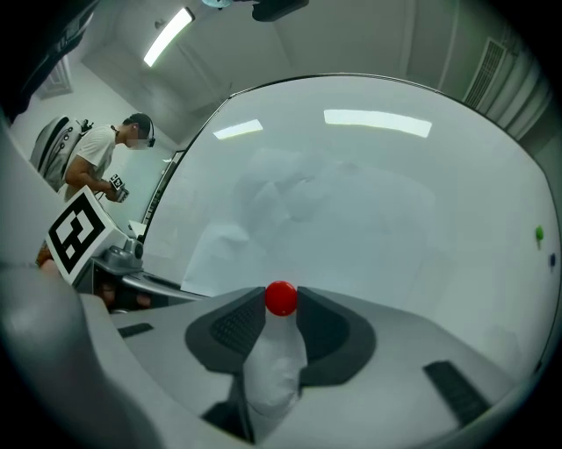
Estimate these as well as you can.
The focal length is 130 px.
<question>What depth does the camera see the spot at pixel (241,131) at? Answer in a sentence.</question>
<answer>It's about 0.229 meters away.</answer>
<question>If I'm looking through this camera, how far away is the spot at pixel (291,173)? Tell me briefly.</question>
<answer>Depth: 0.155 meters.</answer>
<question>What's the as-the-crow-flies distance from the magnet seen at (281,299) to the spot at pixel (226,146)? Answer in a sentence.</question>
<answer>That's roughly 0.273 meters.</answer>
